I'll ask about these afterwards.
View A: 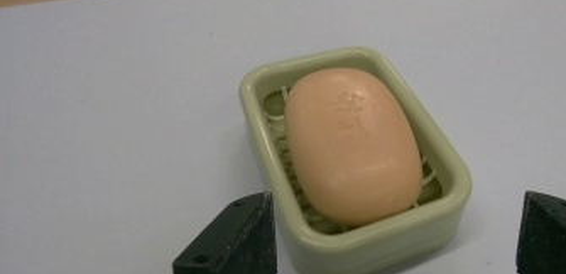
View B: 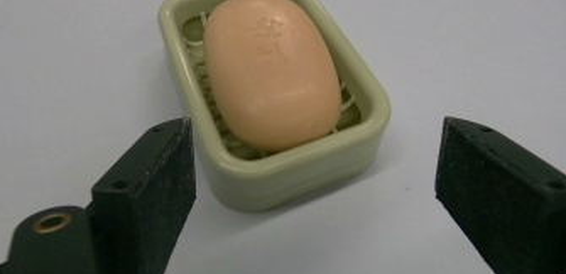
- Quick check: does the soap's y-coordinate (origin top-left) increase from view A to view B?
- No.
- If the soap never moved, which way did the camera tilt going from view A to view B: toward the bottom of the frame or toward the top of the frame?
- Toward the bottom of the frame.
